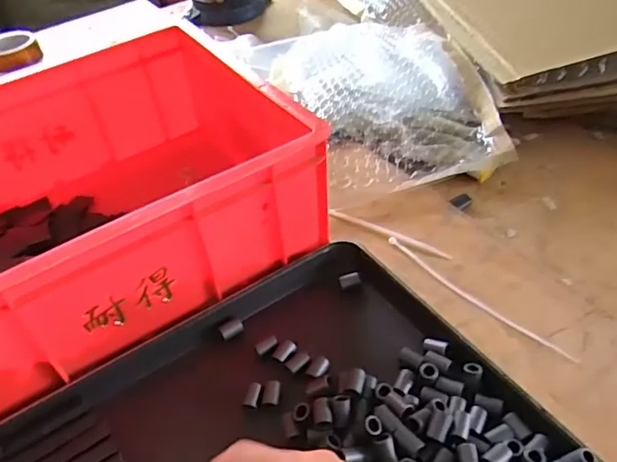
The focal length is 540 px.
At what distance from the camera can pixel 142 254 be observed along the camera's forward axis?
0.40 meters

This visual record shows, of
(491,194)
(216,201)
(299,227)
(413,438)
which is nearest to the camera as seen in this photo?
(413,438)

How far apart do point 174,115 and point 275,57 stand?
0.17 m

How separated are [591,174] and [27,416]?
604mm

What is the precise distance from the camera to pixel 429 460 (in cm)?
37.3

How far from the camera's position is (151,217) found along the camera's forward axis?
0.39 meters

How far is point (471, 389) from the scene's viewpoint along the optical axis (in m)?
0.41

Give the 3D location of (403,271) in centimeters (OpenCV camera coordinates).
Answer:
(9.0, 3.8, 51.1)

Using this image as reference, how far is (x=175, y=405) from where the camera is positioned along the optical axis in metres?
0.41

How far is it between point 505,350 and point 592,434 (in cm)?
8.5

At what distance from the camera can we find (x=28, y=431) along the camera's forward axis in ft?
1.32

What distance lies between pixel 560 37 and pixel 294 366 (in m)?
0.51

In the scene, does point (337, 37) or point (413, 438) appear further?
point (337, 37)

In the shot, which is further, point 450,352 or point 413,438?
point 450,352

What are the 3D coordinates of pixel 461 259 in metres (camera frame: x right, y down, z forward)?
(0.145, 0.027, 0.515)

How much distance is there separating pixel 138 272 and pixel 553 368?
1.106ft

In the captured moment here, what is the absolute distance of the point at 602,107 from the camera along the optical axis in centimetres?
62.3

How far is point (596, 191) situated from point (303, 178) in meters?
0.35

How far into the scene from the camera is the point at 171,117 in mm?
660

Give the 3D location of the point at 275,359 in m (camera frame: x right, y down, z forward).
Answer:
(-0.027, 0.106, 0.443)

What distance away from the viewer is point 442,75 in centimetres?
65.8

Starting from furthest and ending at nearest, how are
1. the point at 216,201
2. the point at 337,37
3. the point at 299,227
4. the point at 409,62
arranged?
the point at 337,37 → the point at 409,62 → the point at 299,227 → the point at 216,201

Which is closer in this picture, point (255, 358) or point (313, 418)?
point (313, 418)
